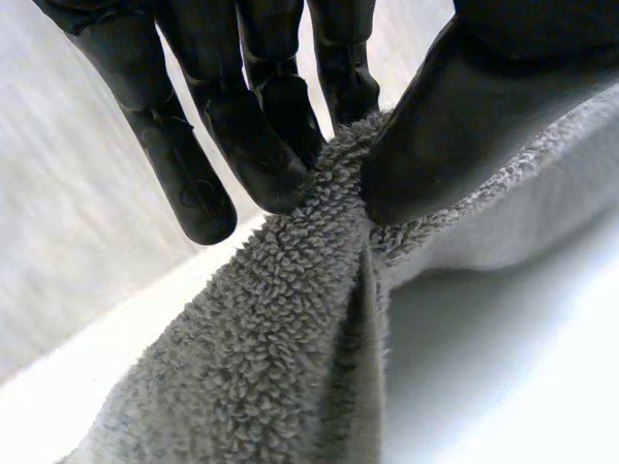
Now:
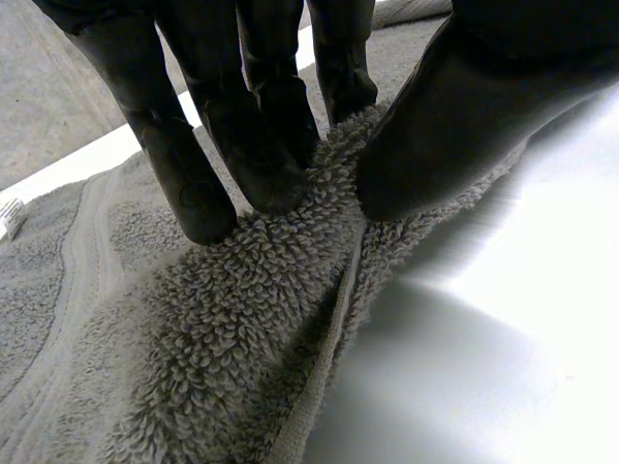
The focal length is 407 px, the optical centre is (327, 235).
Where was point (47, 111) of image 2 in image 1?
[160, 254]
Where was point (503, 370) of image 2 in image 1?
out of view
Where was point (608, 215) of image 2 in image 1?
out of view
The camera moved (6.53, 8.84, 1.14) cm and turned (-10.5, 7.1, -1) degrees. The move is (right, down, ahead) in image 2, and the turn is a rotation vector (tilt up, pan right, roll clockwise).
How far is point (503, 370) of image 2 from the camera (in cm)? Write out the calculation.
Match in image 1: out of view, so can't triangulate
Depth by eye ≈ 13.4 cm
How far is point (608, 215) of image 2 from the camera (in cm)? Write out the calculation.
Match in image 1: out of view, so can't triangulate
Depth by eye ≈ 17.1 cm
